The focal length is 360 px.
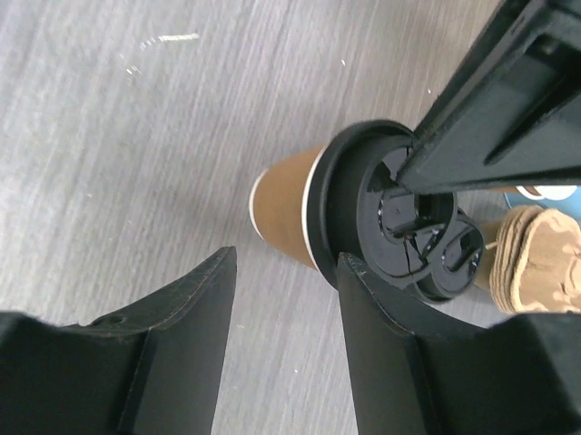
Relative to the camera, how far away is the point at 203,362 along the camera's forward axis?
9.7 cm

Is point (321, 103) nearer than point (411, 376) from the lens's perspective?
No

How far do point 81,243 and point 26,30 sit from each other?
0.110 meters

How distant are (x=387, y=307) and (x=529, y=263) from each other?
1.204ft

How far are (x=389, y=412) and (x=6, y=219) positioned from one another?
0.196 m

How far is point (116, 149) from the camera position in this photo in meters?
0.199

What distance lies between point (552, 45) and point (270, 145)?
0.563 feet

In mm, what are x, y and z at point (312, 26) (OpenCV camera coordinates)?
(15, -140, 259)

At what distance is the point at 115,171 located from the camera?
0.654ft

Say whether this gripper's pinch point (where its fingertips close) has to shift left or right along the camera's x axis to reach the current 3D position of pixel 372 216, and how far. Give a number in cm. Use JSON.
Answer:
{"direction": "right", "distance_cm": 3.7}

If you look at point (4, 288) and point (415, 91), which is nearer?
point (4, 288)

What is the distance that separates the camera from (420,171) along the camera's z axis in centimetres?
14.7

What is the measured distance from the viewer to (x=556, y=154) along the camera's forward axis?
12.2 centimetres

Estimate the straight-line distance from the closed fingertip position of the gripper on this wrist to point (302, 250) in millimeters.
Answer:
13

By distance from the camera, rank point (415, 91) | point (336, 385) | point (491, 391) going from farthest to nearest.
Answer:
1. point (415, 91)
2. point (336, 385)
3. point (491, 391)

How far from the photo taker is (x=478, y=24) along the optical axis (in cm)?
35.8

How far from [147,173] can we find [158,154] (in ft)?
0.043

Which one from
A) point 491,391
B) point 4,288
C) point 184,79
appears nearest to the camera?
point 491,391

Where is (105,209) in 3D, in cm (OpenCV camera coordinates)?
(-10.4, -0.4, 19.8)

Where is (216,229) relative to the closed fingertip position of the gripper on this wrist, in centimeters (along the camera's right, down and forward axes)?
(-4.6, -1.0, 8.2)

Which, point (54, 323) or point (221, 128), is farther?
point (221, 128)

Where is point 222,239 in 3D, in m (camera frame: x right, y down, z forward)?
(-0.045, 0.015, 0.234)

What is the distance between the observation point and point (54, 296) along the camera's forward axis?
0.188m

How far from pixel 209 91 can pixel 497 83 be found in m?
0.166

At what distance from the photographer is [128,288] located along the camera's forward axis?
0.676ft

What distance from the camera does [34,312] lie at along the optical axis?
0.184m

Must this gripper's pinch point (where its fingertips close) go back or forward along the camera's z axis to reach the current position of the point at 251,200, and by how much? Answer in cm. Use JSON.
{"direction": "forward", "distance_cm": 9.0}
